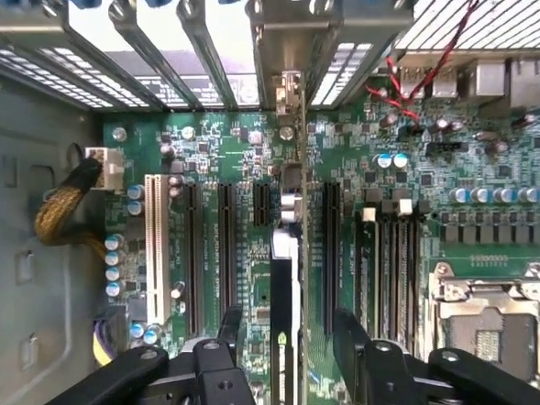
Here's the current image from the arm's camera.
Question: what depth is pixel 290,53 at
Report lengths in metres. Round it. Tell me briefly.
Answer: 0.13 meters from the camera.

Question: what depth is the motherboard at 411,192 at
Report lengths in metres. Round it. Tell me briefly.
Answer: 0.21 meters from the camera.

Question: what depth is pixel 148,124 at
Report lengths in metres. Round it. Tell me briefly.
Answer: 0.21 meters from the camera.

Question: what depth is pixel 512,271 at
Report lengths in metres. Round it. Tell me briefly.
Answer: 0.22 meters from the camera.

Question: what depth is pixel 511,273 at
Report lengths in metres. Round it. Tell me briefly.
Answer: 0.22 meters from the camera.

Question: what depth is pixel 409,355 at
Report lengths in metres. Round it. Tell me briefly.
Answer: 0.11 meters from the camera.

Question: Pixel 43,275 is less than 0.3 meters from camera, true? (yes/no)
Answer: Yes.

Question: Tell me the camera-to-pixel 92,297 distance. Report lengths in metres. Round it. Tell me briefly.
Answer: Pixel 92,297 sits about 0.21 meters away.

